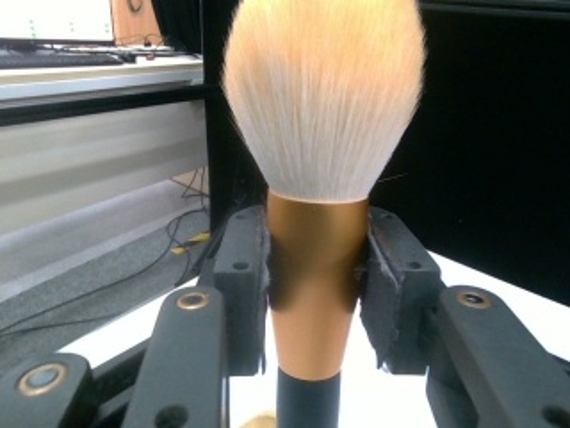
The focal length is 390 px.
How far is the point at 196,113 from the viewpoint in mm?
1733

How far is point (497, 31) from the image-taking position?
755 millimetres

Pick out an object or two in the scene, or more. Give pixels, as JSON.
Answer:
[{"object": "large brush", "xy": [317, 275]}]

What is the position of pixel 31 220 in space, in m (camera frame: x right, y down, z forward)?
(-0.856, 0.021, 1.274)

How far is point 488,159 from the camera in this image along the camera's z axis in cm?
84.5

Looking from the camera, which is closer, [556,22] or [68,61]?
[556,22]

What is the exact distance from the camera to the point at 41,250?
1.46 metres

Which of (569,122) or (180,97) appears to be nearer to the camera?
(569,122)

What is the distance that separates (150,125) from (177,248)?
53.7 centimetres

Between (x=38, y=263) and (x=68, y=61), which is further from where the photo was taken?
(x=38, y=263)

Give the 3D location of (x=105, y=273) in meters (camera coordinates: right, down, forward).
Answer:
(-0.700, 0.233, 1.487)

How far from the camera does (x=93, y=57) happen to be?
4.465ft

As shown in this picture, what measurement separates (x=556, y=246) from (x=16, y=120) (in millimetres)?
1156

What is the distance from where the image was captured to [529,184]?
810 mm

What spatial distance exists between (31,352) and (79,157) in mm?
648

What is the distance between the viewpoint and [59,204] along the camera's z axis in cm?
133.9

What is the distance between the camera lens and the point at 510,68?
2.505ft

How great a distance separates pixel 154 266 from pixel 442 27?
1302 millimetres
